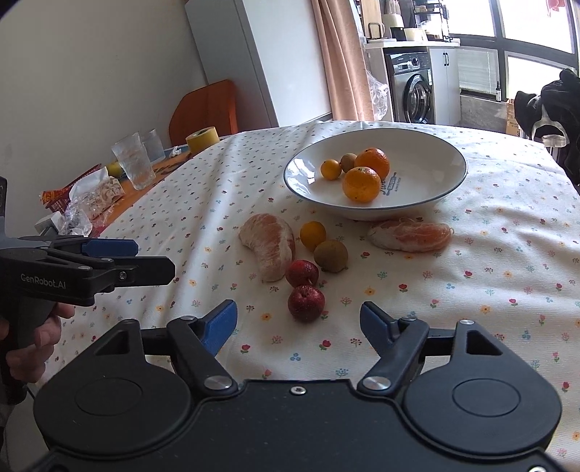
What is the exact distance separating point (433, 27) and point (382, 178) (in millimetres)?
2683

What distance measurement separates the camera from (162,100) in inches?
45.62

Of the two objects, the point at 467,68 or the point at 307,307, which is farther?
the point at 467,68

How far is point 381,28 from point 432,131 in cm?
150.7

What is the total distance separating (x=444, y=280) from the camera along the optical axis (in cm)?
18.5

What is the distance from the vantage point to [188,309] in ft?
0.718

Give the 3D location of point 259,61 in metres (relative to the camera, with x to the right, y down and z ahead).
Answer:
(-0.149, -0.703, 0.898)

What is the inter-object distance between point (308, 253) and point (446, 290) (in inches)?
4.88

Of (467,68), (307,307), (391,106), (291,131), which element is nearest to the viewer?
(307,307)

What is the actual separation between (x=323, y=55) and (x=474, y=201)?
3.774ft

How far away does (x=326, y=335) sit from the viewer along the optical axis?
17.7cm

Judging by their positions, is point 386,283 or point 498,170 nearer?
point 386,283

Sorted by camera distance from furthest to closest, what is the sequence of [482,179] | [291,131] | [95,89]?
[95,89]
[291,131]
[482,179]

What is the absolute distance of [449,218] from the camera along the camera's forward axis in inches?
9.24

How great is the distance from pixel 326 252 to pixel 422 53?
2051mm

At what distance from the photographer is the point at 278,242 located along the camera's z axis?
0.241 metres

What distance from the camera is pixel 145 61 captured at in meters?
0.998

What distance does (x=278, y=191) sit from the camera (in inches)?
13.36

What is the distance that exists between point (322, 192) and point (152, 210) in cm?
29.4

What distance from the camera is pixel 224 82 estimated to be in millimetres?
1084

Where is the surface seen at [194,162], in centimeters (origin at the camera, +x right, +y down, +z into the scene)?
(-22.0, -16.6, 53.4)

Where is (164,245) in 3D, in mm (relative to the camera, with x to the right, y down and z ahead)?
(-171, 7, 318)

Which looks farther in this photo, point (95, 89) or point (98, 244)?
point (95, 89)
